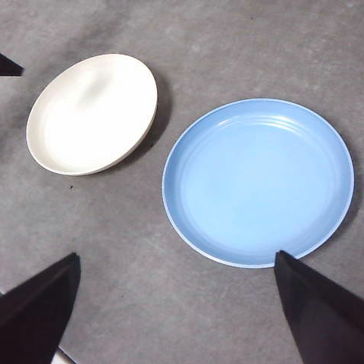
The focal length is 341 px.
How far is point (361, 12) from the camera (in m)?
0.45
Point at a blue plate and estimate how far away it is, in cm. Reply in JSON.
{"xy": [259, 182], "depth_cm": 38.3}
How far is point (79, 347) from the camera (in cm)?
36.7
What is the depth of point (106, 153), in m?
0.46
